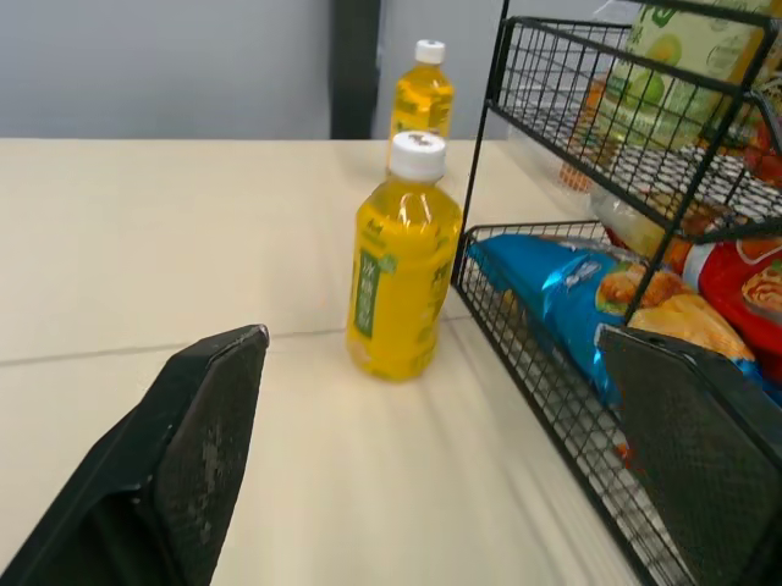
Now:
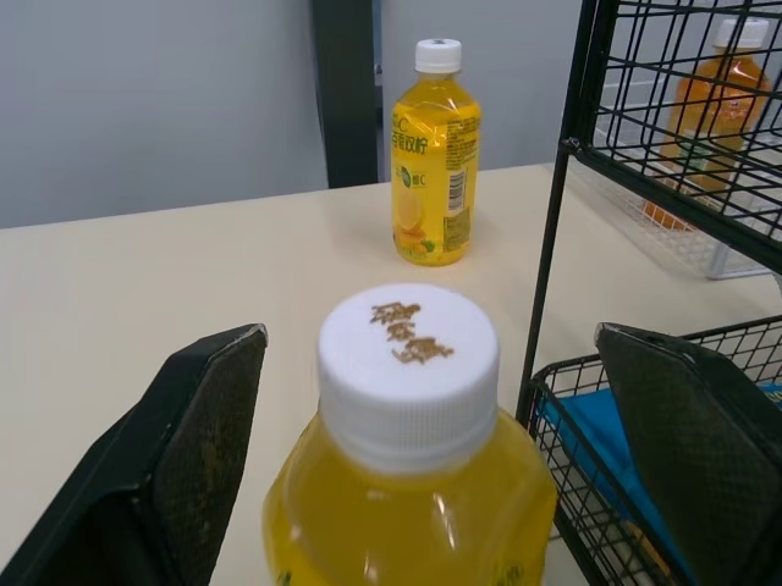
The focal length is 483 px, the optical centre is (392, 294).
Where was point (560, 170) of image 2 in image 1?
[482, 117]
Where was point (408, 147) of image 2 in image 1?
[405, 109]
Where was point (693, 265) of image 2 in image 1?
[582, 210]
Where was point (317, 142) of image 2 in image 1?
[325, 105]
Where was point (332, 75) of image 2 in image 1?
[344, 54]
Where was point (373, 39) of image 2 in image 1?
[378, 30]
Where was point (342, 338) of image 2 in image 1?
[404, 135]
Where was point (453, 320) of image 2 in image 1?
[436, 136]
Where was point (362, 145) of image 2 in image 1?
[360, 112]
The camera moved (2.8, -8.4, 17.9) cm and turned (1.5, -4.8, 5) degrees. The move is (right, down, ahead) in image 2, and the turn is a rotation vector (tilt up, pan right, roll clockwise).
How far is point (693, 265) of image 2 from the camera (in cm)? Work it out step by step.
Same point in image 1: (582, 210)
Lens distortion: small
Without the rotation = (582, 210) rotated by (-1.5, 4.8, -5) degrees = (621, 202)
Disparity in x = 621 − 693 = -72 px
Pixels from centre = 621 − 392 = 229 px
Depth = (focal length × move right − pixels from centre × move ahead) ÷ disparity = (483 × 2.8 − 229 × 17.9) ÷ (-72) = (1352.4 − 4099.1) ÷ (-72) = -2746.7 ÷ (-72) = 38.1 cm
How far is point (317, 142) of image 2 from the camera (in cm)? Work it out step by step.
Same point in image 1: (325, 105)
Lens distortion: small
Without the rotation = (325, 105) rotated by (-1.5, 4.8, -5) degrees = (351, 126)
Disparity in x = 351 − 317 = 34 px
Pixels from centre = 351 − 392 = -41 px
Depth = (focal length × move right − pixels from centre × move ahead) ÷ disparity = (483 × 2.8 − (-41) × 17.9) ÷ 34 = (1352.4 − (-733.9)) ÷ 34 = 2086.3 ÷ 34 = 61.4 cm
